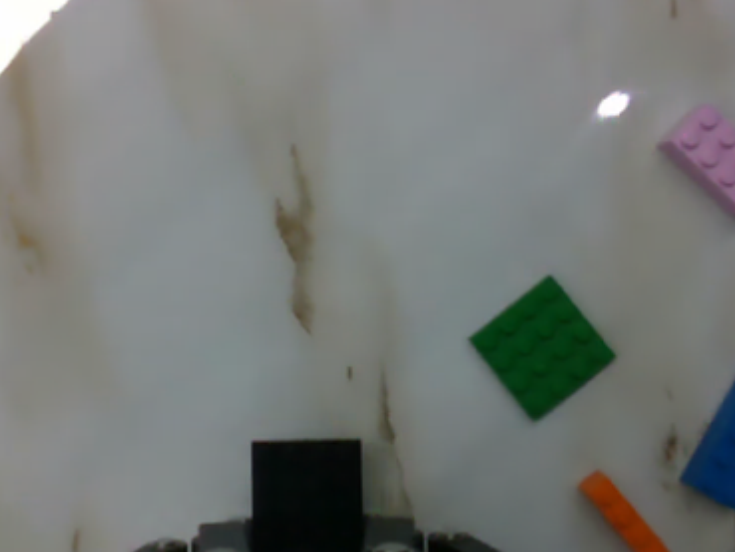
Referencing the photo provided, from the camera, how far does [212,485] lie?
271 mm

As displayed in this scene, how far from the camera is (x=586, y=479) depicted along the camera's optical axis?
27.9 cm

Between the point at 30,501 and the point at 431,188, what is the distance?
0.154m

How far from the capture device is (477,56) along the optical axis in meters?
0.280

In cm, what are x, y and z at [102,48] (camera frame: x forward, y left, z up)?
(27.0, 8.0, 6.9)

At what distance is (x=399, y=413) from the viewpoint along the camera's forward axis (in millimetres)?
276

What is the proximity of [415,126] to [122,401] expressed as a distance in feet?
0.402

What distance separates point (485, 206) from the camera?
27.9cm

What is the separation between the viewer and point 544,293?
0.910 feet

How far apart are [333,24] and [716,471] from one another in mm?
177

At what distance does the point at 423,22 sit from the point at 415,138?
3.6 cm

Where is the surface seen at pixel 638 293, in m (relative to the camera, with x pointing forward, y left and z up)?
(0.283, -0.083, -0.006)

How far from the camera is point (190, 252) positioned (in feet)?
0.891

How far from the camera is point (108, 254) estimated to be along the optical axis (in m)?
0.270

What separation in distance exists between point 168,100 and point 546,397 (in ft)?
0.481

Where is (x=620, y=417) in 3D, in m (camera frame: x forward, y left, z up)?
(0.282, -0.078, -0.044)

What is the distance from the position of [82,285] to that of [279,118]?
79 millimetres

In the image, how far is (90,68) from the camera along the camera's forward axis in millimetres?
270
